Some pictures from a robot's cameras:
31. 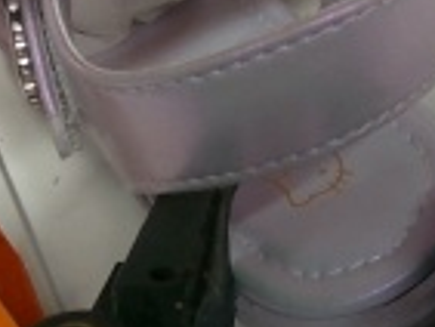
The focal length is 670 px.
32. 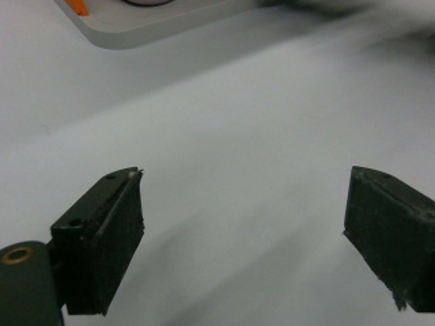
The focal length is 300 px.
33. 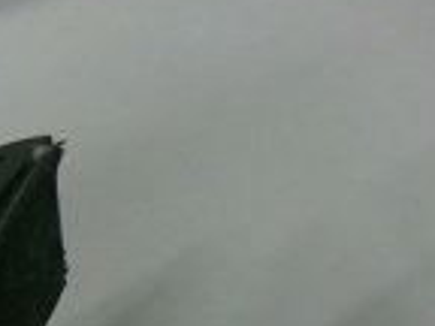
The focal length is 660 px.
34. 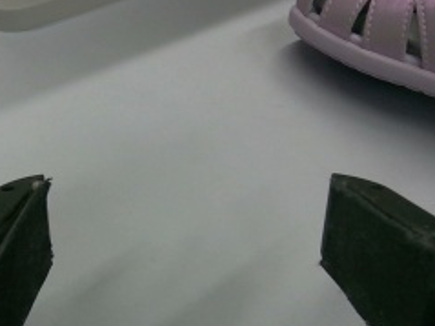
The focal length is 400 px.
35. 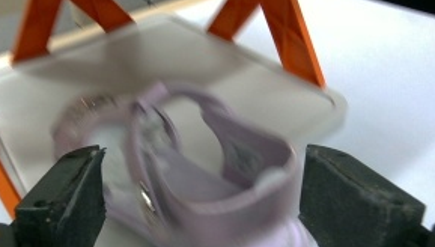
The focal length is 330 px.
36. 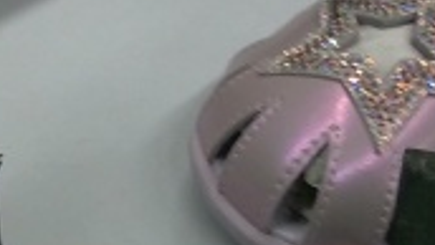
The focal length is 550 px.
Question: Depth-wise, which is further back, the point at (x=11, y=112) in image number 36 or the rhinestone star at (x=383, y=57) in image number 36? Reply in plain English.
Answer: The point at (x=11, y=112) in image number 36 is the farther one.

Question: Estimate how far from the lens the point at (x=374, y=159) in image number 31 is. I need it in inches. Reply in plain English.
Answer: Roughly 4.2 inches from the viewpoint.

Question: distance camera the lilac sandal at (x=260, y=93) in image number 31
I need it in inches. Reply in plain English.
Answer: 3.0 inches, roughly.

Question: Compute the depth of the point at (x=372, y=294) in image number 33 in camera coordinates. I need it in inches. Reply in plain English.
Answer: About 5.0 inches.

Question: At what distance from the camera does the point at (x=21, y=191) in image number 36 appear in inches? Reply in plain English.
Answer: Around 5.9 inches.

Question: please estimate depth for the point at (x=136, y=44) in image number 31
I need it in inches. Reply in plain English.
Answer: Its depth is about 6.0 inches.

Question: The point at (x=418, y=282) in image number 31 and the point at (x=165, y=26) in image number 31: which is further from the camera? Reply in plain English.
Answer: Looks like the point at (x=165, y=26) in image number 31.

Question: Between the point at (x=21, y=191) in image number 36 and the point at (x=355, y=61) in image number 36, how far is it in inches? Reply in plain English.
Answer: I'd say 3.7 inches.

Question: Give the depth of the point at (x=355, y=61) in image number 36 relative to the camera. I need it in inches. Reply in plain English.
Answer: It's 5.2 inches away.

